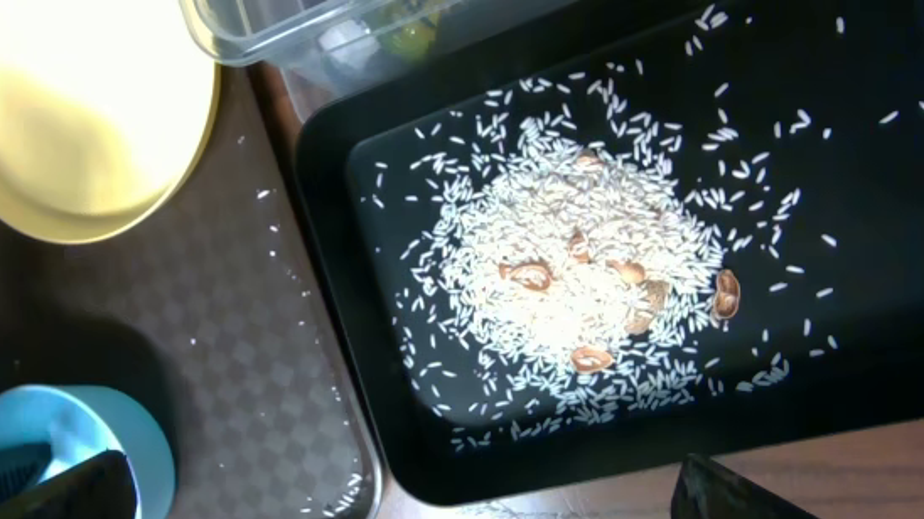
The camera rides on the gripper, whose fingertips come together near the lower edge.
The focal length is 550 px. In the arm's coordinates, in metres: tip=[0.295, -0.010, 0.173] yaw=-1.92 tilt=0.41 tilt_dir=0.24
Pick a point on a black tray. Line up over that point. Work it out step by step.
Black tray: at (860, 74)
Where the gripper would land: (486, 341)
Gap right in the picture ≈ 0.148 m
Gap up in the picture ≈ 0.117 m
Picture right, in the arm's axes = (cos(yaw), sin(yaw)) = (cos(-1.92), sin(-1.92)) = (-0.342, -0.940)
Picture up, in the arm's axes = (-sin(yaw), cos(yaw)) = (0.940, -0.342)
Move = gap right × picture right + gap up × picture up = 0.148 × (-0.342, -0.940) + 0.117 × (0.940, -0.342) = (0.059, -0.179) m
New position = tip + move = (0.295, -0.010) + (0.059, -0.179) = (0.354, -0.189) m
Distance to move = √(0.059² + (-0.179)²) = 0.188 m
Lined up before moving (within 0.02 m)? 0.188 ≥ 0.02, so no
